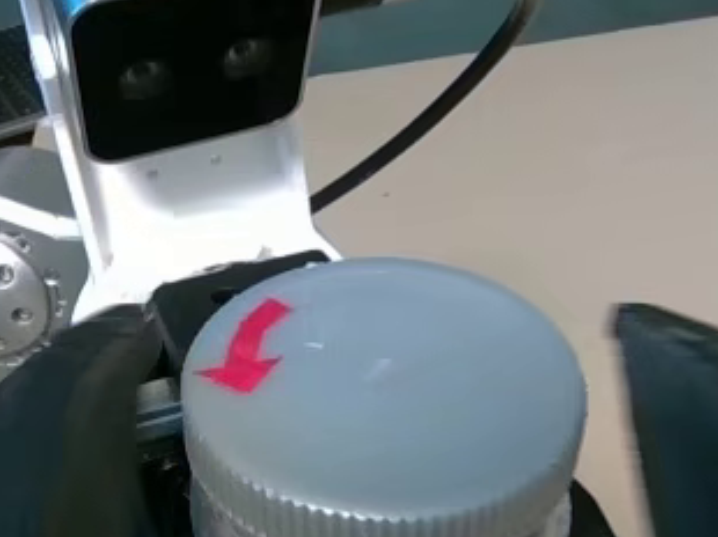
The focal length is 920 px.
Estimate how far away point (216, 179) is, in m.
0.196
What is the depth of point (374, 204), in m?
0.569
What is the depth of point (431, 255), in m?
0.510
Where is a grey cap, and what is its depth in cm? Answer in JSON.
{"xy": [385, 406], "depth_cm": 11.5}
